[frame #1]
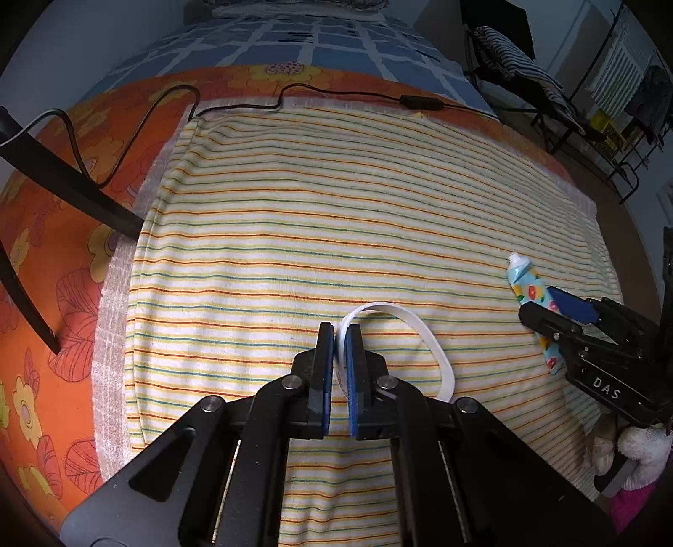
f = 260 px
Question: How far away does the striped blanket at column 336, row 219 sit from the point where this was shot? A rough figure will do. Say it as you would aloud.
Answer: One hundred sixty-three millimetres.

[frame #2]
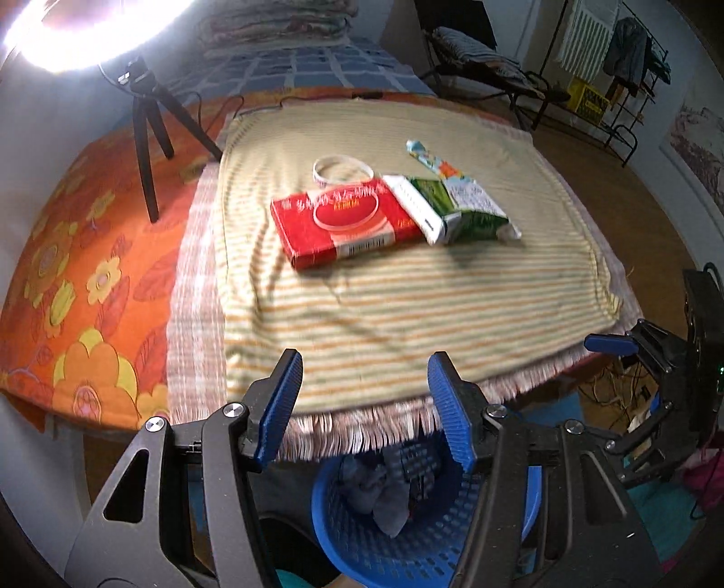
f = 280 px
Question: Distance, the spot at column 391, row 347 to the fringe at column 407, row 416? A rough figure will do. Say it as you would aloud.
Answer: Fifty-seven millimetres.

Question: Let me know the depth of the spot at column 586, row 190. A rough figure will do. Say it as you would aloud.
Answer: One thousand one hundred twenty-nine millimetres.

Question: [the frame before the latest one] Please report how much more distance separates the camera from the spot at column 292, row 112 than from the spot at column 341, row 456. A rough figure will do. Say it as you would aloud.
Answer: Ninety-seven millimetres.

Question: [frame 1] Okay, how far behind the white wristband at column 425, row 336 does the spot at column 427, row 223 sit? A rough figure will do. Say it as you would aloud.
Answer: Thirty-eight millimetres.

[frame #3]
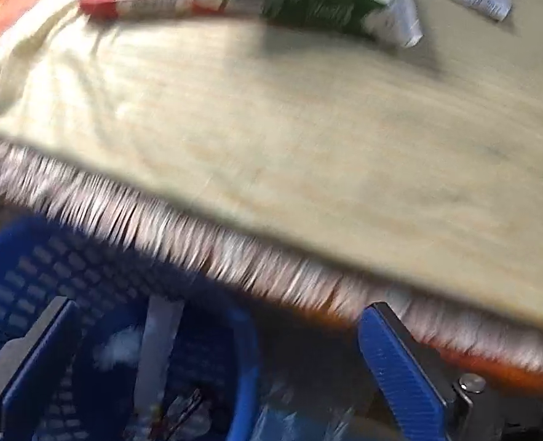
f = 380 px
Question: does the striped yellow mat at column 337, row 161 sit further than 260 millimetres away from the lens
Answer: Nope.

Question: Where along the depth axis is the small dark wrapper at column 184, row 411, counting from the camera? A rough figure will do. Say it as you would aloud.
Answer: Three hundred eighty-seven millimetres.

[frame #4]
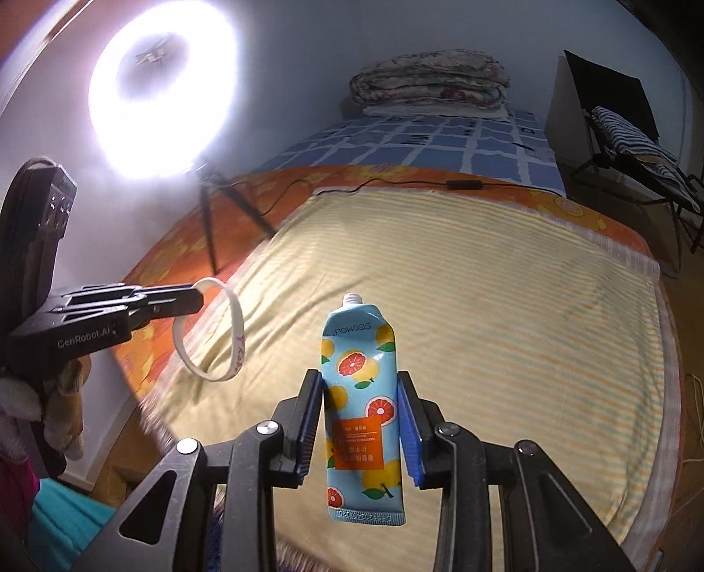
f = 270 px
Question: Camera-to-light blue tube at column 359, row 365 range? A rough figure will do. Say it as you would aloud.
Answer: One hundred sixteen millimetres.

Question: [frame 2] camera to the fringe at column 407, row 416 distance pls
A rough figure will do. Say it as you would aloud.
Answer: One hundred ninety-six millimetres.

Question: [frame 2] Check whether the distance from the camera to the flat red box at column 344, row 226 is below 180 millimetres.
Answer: Nope.

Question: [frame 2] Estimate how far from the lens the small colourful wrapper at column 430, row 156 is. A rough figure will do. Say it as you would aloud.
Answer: Three hundred fifty-three millimetres.

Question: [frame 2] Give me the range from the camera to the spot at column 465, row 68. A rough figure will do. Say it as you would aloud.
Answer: Eight hundred five millimetres.

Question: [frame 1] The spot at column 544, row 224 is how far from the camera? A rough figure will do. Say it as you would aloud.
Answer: Two hundred seventeen millimetres.

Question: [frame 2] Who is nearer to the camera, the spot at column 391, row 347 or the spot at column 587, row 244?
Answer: The spot at column 391, row 347.

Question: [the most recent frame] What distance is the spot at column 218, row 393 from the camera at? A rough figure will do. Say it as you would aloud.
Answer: Two hundred fifty-eight millimetres.

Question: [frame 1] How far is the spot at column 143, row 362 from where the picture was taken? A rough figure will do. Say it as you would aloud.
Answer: One hundred seven millimetres.

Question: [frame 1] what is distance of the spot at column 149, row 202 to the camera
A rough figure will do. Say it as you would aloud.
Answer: One hundred forty-seven millimetres.

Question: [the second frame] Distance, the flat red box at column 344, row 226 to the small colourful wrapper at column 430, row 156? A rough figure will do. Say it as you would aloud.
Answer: One hundred ninety-eight millimetres.

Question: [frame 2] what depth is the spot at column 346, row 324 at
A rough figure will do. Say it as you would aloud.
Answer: Two hundred twenty-five millimetres.

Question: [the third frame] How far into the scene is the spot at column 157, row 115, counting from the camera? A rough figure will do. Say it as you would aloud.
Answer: Two hundred five millimetres.

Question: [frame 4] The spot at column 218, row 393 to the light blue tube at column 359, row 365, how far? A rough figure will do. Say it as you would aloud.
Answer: Two hundred eighteen millimetres.

